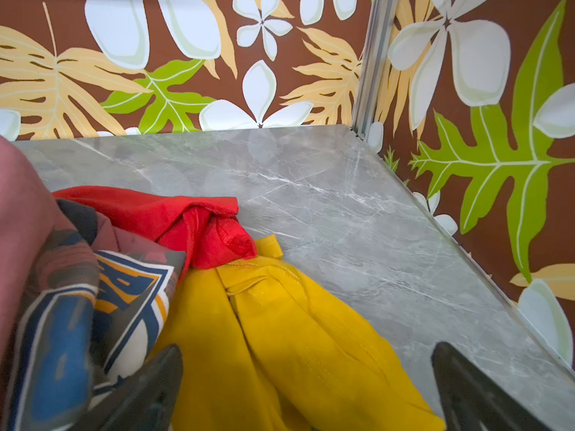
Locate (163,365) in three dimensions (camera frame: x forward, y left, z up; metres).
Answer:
(0.092, 0.043, -0.050)

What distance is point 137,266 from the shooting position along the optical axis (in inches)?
6.64

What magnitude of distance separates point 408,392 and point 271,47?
499 millimetres

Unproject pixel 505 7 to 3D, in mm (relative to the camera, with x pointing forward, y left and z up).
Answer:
(247, -230, 206)

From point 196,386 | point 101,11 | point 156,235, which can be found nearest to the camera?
point 196,386

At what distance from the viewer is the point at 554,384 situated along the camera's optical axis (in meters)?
0.180

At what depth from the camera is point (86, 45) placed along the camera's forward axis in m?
0.408

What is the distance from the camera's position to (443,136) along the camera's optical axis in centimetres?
35.0

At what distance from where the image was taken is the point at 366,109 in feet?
1.730

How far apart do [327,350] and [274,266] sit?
0.070 meters

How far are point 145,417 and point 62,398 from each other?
27mm

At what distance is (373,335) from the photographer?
17.7cm

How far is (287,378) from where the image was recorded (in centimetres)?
16.0

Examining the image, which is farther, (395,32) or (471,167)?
(395,32)

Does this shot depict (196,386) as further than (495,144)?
No

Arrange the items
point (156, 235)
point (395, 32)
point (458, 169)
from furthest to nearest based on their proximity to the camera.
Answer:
point (395, 32), point (458, 169), point (156, 235)

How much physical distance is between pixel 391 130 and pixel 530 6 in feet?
0.848

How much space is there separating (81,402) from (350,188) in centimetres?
32.9

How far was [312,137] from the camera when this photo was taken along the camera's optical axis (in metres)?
0.473

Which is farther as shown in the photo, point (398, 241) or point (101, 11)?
point (101, 11)

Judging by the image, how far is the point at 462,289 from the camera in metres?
0.239

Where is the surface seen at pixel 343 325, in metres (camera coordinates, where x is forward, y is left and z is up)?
(0.179, -0.041, -0.074)

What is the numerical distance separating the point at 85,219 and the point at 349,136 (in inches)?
16.85
